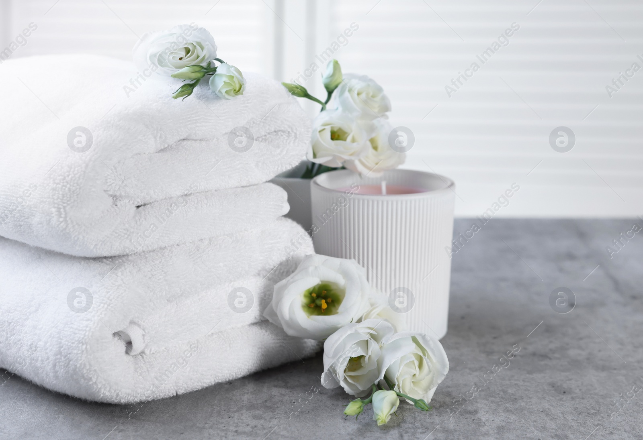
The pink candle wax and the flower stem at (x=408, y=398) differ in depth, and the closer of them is the flower stem.
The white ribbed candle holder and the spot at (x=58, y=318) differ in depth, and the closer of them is the spot at (x=58, y=318).
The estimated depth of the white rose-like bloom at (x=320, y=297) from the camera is 0.517 m.
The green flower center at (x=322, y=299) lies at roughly 0.516 m from the camera.
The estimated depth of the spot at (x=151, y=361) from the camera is 0.478 m.
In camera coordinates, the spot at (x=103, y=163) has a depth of 0.447 m.
